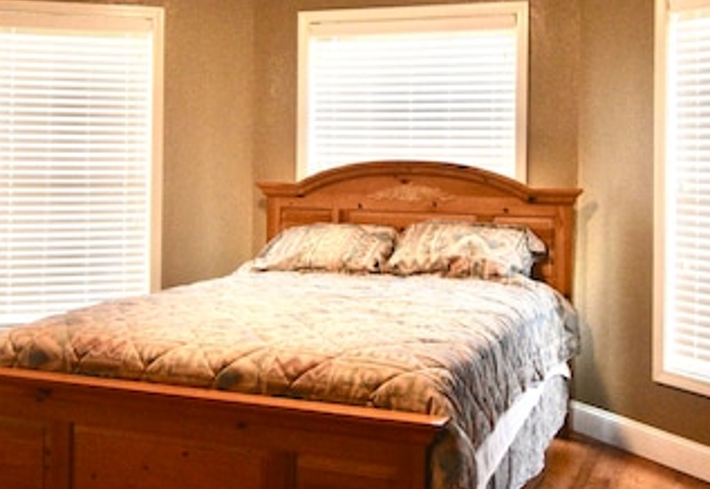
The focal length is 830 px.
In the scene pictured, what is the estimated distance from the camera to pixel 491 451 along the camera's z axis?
268cm

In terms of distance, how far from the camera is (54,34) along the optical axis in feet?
15.1

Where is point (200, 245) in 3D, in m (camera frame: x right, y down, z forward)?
(-0.88, 0.00, 4.87)

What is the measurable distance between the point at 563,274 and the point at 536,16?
136 centimetres

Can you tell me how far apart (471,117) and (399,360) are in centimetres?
233

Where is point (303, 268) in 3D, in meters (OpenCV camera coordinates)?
(-0.25, 0.11, 4.18)

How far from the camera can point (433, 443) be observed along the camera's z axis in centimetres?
232

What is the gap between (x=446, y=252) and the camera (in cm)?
400

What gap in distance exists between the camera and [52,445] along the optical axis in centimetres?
281

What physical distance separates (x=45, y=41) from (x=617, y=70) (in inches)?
121

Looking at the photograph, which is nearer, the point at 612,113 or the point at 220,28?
the point at 612,113

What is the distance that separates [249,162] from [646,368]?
2451 millimetres

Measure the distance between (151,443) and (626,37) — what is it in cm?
282

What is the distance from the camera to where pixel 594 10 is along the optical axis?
161 inches

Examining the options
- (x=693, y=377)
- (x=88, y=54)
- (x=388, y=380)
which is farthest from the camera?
(x=88, y=54)

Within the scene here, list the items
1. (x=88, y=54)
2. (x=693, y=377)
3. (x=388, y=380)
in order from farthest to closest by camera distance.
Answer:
1. (x=88, y=54)
2. (x=693, y=377)
3. (x=388, y=380)

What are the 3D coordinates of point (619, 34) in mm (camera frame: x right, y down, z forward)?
(1302, -1030, 3962)

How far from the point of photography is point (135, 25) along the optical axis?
4666mm

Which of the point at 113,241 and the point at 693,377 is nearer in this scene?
the point at 693,377

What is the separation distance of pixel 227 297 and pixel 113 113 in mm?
1795

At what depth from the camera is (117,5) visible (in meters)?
4.65

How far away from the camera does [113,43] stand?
4668 millimetres
